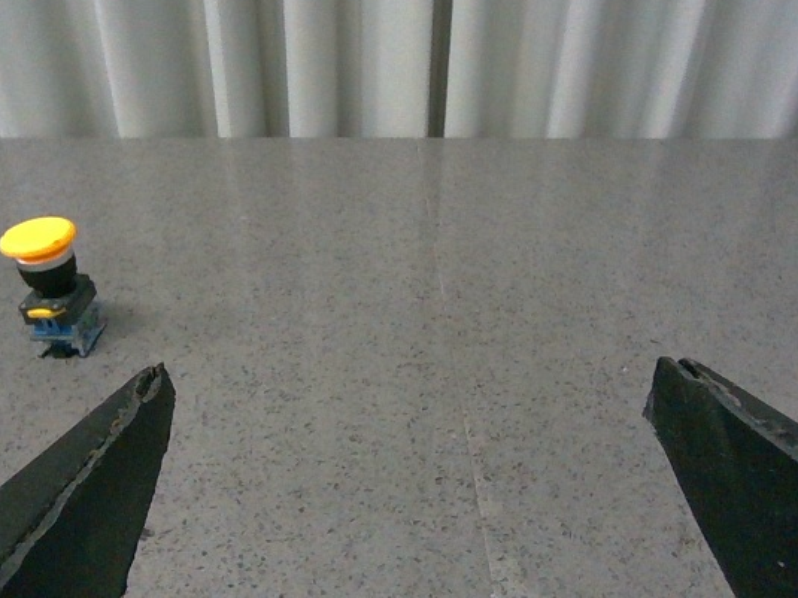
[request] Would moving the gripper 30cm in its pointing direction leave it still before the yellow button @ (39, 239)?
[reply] No.
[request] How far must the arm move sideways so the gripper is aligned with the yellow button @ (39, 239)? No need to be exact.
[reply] 17cm to the left.
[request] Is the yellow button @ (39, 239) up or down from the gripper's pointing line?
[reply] Down.
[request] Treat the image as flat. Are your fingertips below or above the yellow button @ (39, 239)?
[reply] Below.
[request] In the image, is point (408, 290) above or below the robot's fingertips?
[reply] Above.
